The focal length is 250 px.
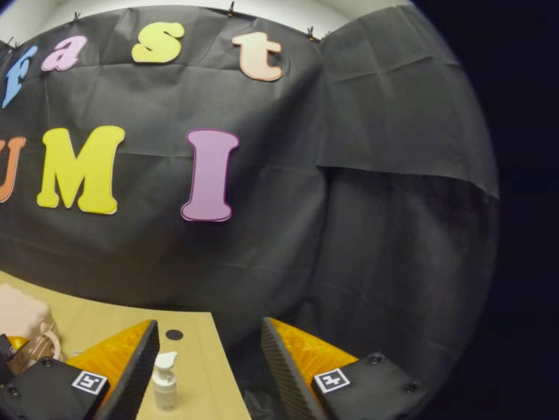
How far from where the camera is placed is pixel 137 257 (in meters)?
0.687

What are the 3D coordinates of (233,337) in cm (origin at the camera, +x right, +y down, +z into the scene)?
(-15.6, 57.4, 85.8)

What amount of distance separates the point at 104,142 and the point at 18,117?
1.393ft

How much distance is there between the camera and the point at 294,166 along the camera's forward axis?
0.890 metres

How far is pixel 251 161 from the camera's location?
0.809 m

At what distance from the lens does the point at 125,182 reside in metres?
0.654

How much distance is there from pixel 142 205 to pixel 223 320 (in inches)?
22.05

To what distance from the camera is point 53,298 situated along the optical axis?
53.3cm

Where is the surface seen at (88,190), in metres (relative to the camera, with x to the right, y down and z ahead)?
(-0.583, -0.088, 0.604)

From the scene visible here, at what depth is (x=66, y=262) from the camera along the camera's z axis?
0.581 meters

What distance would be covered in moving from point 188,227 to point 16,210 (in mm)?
651

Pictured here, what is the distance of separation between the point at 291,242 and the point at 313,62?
844 millimetres

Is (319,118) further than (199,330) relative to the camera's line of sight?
Yes

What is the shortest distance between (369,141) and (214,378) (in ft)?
2.950

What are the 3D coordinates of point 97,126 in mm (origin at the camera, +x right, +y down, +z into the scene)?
(-549, -328, 595)

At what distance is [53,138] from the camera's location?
529 mm

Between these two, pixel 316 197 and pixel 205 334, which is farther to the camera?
pixel 316 197

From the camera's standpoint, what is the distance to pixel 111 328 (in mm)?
537

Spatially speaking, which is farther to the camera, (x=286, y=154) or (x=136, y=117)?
(x=286, y=154)

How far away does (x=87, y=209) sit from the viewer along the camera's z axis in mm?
607

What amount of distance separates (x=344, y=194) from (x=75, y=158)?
3.032 ft
